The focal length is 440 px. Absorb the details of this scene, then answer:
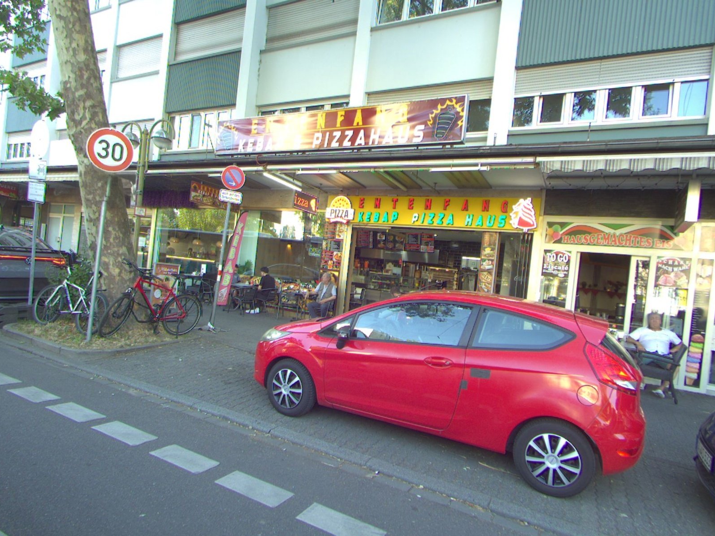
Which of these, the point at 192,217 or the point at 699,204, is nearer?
the point at 699,204

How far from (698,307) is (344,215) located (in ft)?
23.7

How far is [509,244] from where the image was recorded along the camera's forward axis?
12832 mm

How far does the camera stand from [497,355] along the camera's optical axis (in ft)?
12.3

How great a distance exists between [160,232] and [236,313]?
17.6 ft

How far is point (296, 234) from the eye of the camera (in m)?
12.0

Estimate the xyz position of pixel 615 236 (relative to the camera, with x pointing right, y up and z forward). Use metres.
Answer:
(4.78, 0.56, 8.43)

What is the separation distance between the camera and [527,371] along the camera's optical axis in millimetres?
3608

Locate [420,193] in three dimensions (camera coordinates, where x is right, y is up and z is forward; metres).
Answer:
(1.43, 1.65, 10.23)

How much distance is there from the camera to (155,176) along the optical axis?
11740 mm

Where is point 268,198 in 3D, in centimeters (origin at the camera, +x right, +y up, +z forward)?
(-250, 188, 1229)

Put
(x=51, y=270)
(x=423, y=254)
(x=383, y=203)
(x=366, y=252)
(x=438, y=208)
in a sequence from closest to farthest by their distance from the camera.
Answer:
1. (x=51, y=270)
2. (x=438, y=208)
3. (x=383, y=203)
4. (x=423, y=254)
5. (x=366, y=252)

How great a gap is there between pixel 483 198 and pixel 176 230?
9.88 meters

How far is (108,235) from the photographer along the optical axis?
6450 mm

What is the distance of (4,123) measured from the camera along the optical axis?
62.8ft

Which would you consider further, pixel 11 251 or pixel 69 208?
pixel 69 208

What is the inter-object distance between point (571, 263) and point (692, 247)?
188 cm

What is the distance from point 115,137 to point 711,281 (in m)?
9.73

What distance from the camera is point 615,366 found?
11.5 feet

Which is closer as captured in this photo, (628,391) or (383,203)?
(628,391)

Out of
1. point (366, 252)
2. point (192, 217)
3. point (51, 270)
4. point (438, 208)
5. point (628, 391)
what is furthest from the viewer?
point (192, 217)

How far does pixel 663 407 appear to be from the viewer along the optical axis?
21.2ft

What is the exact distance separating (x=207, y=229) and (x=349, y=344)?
18958mm
